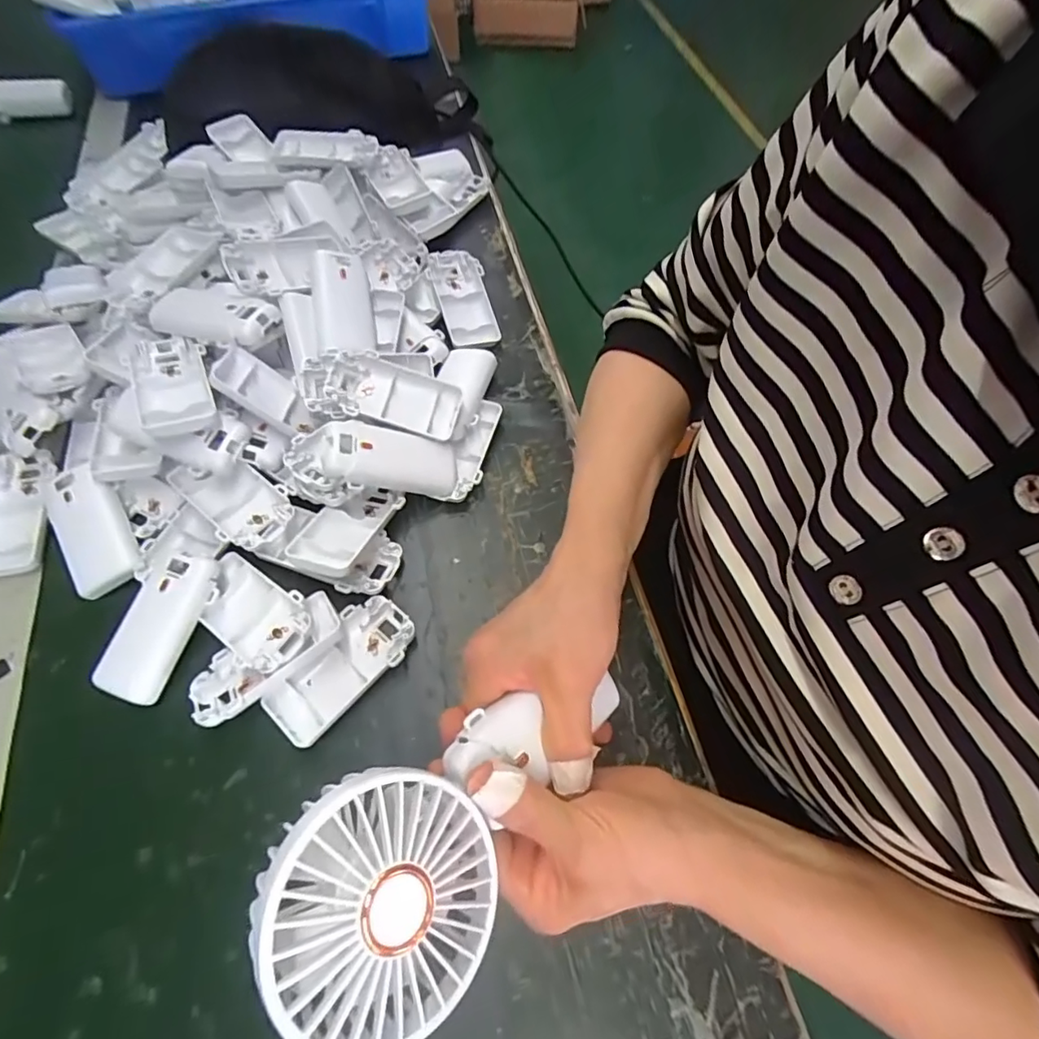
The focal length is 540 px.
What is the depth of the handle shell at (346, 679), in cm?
33.4
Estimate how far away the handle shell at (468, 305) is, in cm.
47.8
